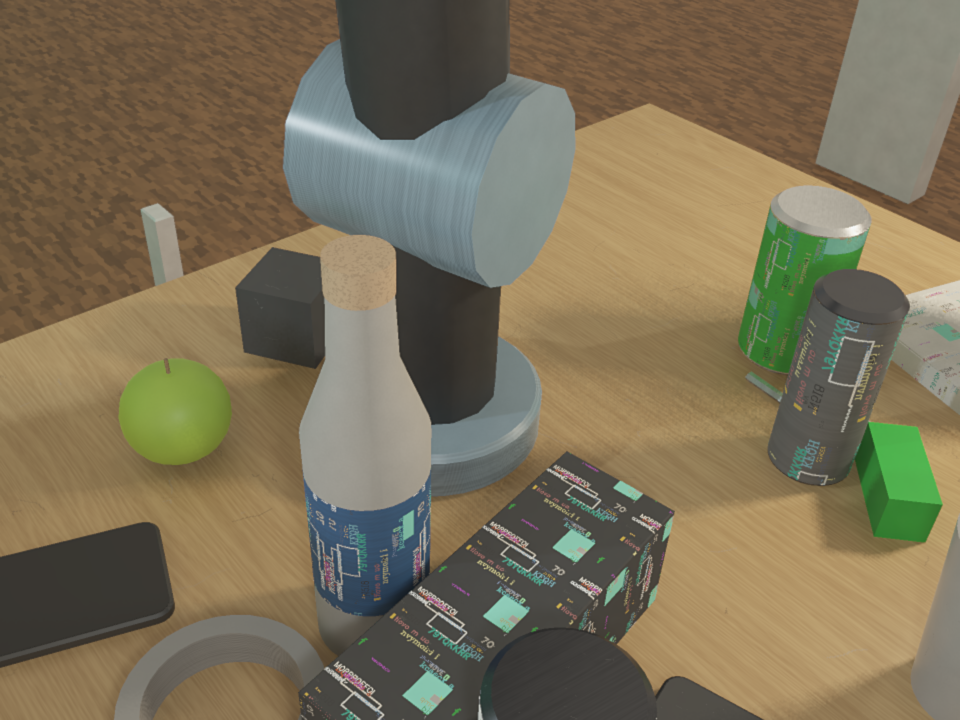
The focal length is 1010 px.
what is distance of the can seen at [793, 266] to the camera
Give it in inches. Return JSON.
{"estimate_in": 26.4}
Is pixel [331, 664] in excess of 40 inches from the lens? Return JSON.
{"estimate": false}
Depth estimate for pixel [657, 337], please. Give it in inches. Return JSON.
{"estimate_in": 29.8}
